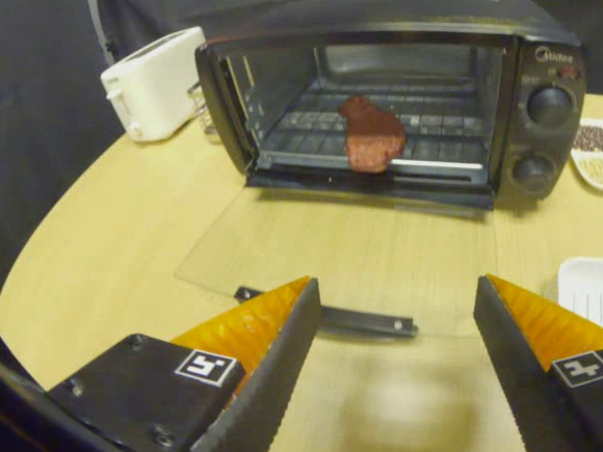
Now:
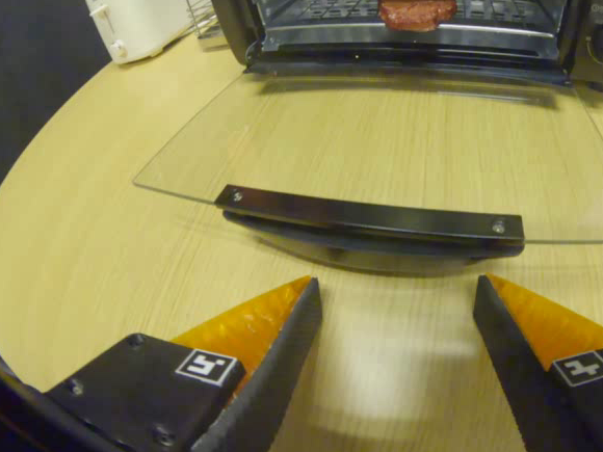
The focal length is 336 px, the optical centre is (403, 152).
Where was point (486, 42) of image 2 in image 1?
[429, 171]
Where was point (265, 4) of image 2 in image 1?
[258, 128]
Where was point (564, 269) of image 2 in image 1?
[455, 350]
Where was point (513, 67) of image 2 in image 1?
[450, 191]
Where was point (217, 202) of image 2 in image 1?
[236, 300]
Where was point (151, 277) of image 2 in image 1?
hidden
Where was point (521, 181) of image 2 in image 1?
[441, 292]
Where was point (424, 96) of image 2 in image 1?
[381, 212]
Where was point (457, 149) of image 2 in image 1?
[397, 261]
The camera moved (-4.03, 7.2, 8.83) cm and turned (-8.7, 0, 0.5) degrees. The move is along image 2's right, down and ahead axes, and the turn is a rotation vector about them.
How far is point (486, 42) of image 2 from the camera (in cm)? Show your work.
Same point in image 1: (429, 171)
Lens distortion: too large to triangulate
Estimated depth ~ 25.1 cm
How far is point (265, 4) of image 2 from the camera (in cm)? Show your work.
Same point in image 1: (258, 128)
Lens distortion: too large to triangulate
Estimated depth ~ 25.4 cm
